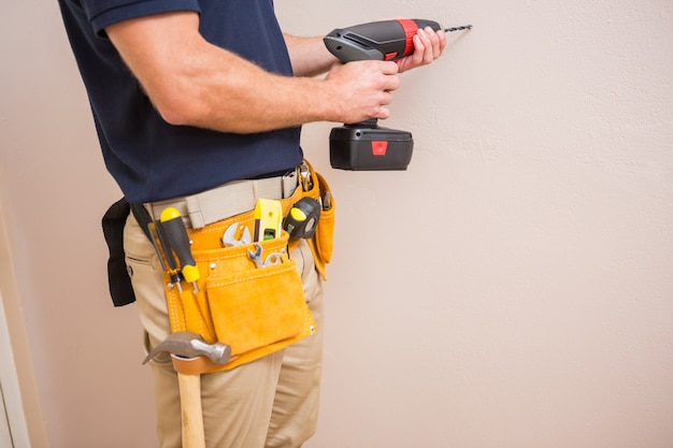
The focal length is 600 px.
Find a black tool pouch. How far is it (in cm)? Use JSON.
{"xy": [117, 248], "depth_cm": 99.0}
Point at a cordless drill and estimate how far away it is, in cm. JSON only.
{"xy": [369, 132], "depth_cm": 96.3}
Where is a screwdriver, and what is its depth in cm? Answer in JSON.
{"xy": [180, 245], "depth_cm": 81.0}
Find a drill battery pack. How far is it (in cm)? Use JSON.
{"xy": [370, 147], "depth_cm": 96.8}
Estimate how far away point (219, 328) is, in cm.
83.1
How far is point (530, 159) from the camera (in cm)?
114.5
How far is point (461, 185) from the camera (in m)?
1.197
